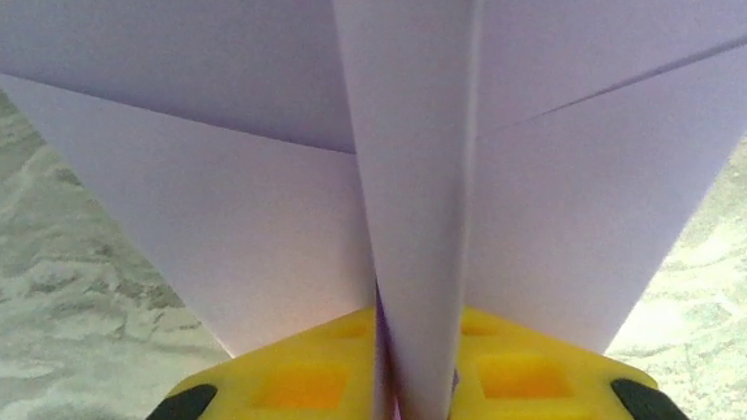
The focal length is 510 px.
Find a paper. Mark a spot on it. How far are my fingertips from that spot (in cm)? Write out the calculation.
Where the fingertips would meet: pixel (410, 330), depth ≈ 9.3 cm
Paper: pixel (254, 21), depth ≈ 7.4 cm
Forward = object depth - fingertip depth = 7.4 - 9.3 = -1.9 cm
Right of the fingertips ≈ -2.3 cm
Down from the fingertips ≈ -5.2 cm
Total distance = √(forward² + right² + down²) = √((-1.9)² + (-2.3)² + (-5.2)²) = 6.0 cm
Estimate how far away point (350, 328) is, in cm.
8.0
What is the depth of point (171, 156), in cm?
7.6
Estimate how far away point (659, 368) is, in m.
0.110
